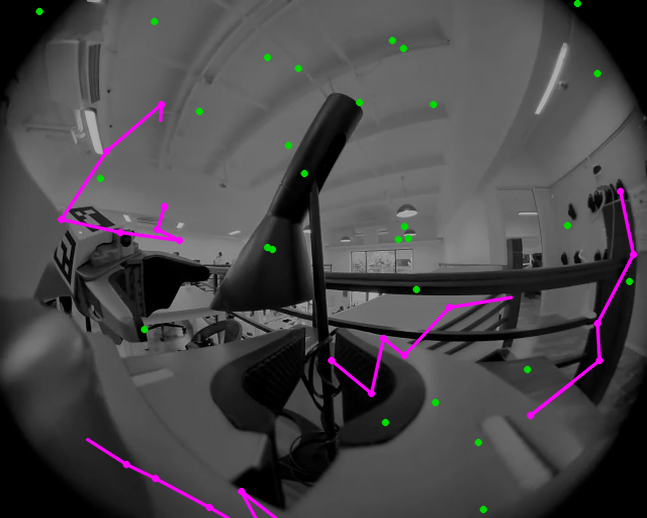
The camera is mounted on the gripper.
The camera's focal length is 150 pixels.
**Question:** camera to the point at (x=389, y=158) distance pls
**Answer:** Approximately 3.02 meters.

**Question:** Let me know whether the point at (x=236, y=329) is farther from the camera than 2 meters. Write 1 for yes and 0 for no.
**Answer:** 0

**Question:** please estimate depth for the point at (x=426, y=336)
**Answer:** It's about 0.45 meters away.

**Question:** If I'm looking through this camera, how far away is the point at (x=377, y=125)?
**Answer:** The camera is 2.18 meters from the point at (x=377, y=125).

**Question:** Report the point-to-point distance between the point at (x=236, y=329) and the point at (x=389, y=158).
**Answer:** Just about 4.08 meters.

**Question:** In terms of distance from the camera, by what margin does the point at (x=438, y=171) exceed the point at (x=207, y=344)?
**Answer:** 2.35 meters behind.

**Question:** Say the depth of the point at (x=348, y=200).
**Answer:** It's roughly 5.16 meters from the lens.

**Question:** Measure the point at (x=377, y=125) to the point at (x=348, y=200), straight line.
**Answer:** Straight line: 3.01 meters.

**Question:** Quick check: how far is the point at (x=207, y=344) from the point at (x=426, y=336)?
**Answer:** I'd say 1.07 meters.

